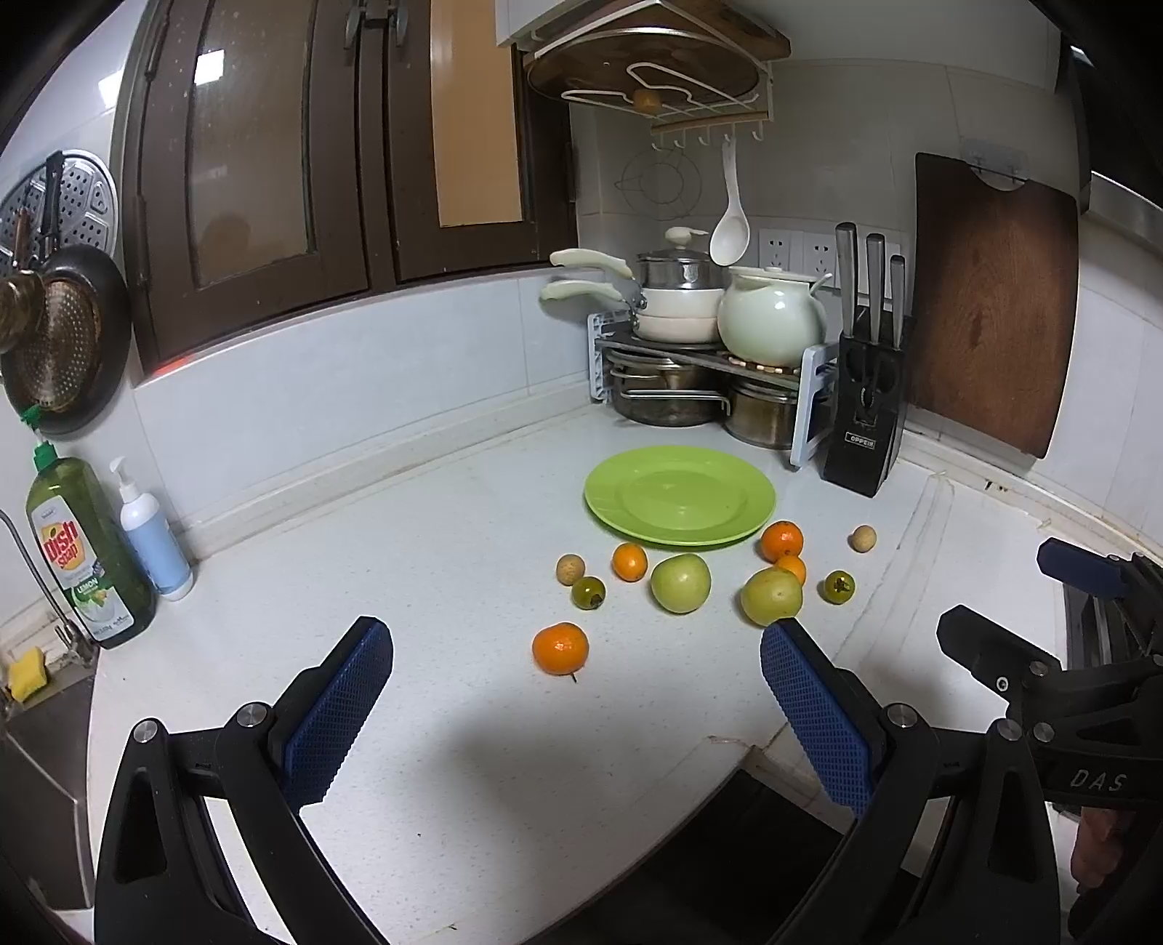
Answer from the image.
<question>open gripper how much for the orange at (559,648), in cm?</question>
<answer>4.0</answer>
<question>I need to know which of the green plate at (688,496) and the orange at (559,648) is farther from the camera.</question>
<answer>green plate</answer>
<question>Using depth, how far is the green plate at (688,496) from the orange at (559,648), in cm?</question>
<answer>27.4</answer>
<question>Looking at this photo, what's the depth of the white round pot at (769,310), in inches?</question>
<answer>19.2</answer>
